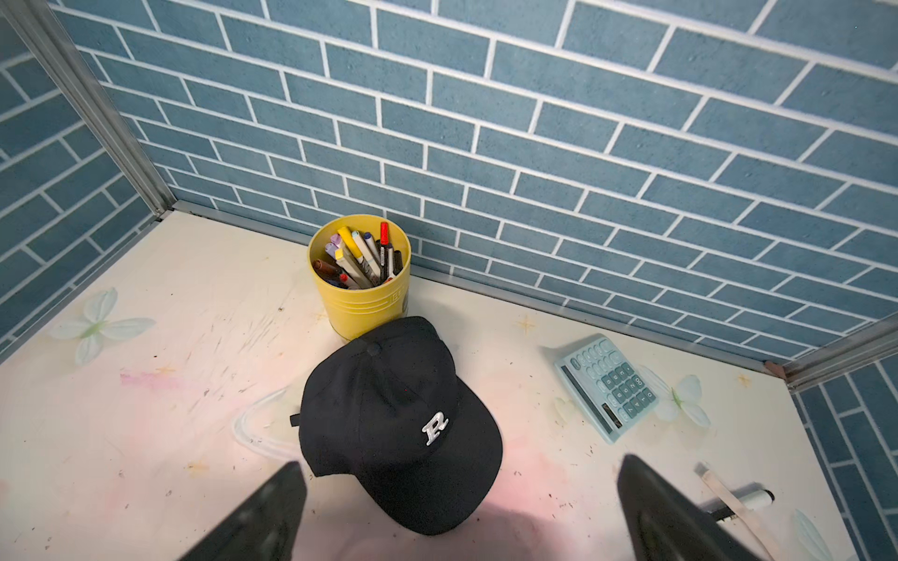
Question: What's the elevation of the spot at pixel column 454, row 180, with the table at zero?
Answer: ~7.0 inches

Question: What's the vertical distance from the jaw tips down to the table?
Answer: ~13.4 inches

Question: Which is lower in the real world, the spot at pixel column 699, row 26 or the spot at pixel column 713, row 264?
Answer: the spot at pixel column 713, row 264

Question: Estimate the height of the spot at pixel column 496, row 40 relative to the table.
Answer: ~13.4 inches

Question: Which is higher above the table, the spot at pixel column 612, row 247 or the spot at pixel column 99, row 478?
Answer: the spot at pixel column 612, row 247

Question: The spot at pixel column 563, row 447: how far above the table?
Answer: ~0.0 inches

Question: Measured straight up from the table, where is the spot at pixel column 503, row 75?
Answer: ~12.3 inches

